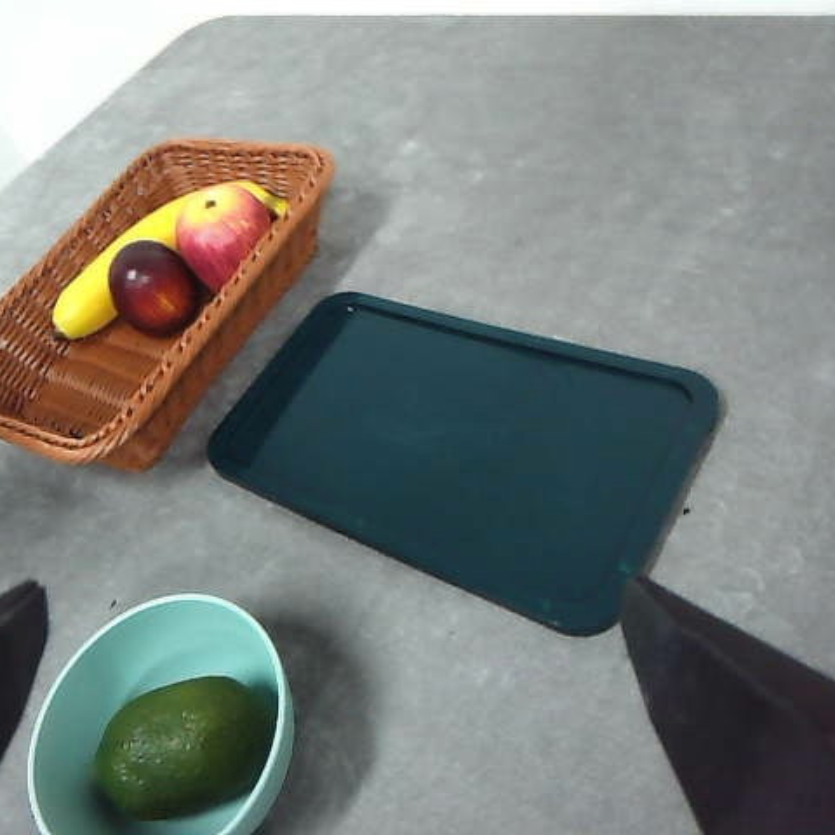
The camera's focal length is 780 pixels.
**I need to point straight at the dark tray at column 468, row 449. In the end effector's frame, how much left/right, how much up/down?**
0.075 m to the right, 0.105 m down

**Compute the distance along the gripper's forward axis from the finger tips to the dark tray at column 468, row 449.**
0.297 m

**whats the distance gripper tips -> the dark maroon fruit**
0.445 m

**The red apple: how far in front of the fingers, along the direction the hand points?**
0.437 m

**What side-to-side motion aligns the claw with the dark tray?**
0.075 m to the right

